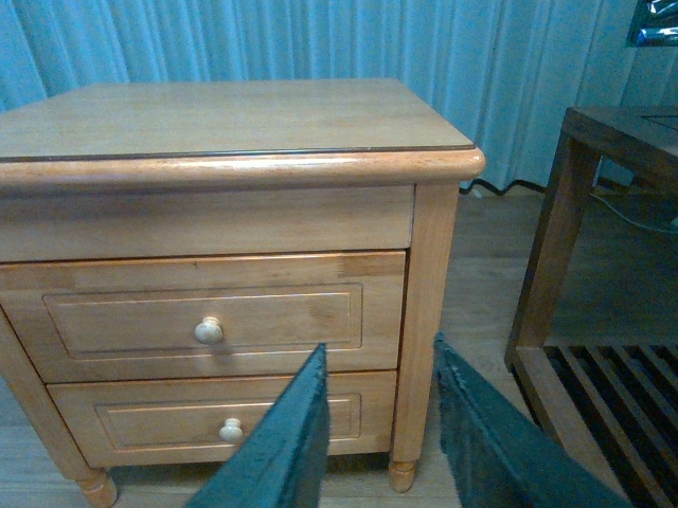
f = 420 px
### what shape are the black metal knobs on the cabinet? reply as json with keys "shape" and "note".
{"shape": "round", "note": "the knobs are actually a pale cream or whitish colour, not black metal"}

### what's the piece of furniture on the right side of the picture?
it's a dark wooden table or stand with a slatted shelf near the bottom.

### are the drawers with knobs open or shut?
both shut

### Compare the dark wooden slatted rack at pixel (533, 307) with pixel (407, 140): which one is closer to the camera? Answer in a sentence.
For the dark wooden slatted rack at pixel (533, 307) versus pixel (407, 140), closer to the camera is pixel (407, 140).

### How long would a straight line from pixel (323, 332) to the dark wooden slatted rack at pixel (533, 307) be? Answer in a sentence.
From pixel (323, 332) to the dark wooden slatted rack at pixel (533, 307) it is 459 millimetres.

